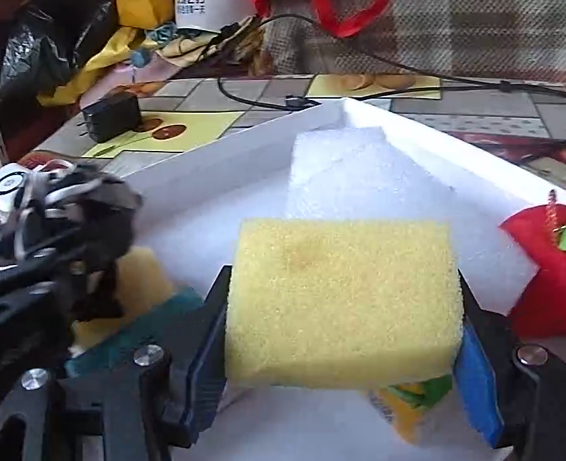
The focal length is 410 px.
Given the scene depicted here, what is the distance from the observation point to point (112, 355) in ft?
0.502

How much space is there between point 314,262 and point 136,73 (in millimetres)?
733

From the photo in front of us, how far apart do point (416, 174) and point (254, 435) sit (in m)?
0.126

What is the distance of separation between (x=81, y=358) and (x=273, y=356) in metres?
0.105

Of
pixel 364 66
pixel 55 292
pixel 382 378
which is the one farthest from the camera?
pixel 364 66

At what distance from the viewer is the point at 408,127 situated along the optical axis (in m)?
0.265

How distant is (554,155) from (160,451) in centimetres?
34.6

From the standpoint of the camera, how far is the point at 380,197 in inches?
6.12

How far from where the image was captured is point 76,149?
0.424 meters

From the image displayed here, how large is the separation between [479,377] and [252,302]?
0.176 ft

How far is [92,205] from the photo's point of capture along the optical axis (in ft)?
0.507

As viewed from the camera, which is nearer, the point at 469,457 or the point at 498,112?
the point at 469,457

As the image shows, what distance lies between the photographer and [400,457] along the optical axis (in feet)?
0.447

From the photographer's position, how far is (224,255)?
24.5 cm

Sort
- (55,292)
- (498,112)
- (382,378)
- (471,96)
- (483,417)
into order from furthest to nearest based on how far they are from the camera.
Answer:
(471,96) → (498,112) → (55,292) → (382,378) → (483,417)

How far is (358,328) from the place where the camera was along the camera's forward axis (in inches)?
3.60

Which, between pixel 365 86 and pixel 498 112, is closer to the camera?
pixel 498 112

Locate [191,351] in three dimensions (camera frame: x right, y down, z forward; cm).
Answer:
(-1.9, 2.6, 8.3)

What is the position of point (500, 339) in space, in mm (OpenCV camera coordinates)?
(47, 26, 81)

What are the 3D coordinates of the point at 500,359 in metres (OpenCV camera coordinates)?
(0.043, 0.028, 0.074)

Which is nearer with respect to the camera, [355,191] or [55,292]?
[55,292]

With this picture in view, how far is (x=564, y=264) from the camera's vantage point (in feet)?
0.453

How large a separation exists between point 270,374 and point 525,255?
4.31 inches
